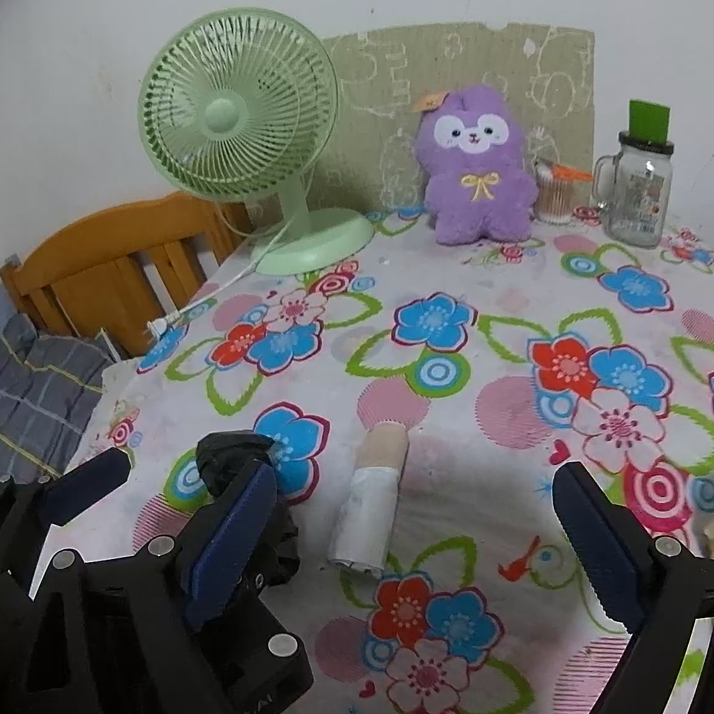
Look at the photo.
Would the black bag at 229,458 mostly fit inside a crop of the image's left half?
Yes.
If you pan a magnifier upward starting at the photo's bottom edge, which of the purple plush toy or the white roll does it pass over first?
The white roll.
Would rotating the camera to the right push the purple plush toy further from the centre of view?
No.
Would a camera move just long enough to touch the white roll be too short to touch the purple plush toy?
Yes.
